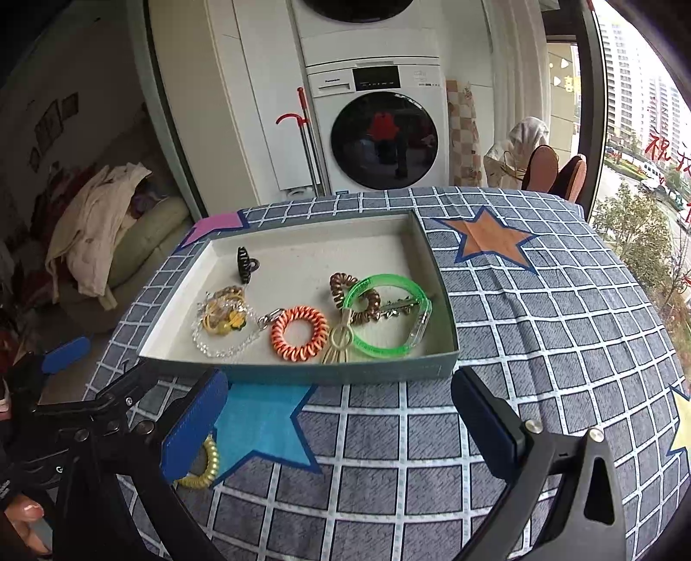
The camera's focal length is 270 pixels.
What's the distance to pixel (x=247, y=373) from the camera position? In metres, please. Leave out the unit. 0.190
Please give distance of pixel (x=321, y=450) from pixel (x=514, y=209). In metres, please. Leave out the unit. 0.430
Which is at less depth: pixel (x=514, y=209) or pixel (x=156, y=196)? pixel (x=514, y=209)
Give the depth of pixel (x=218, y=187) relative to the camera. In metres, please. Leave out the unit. 0.962
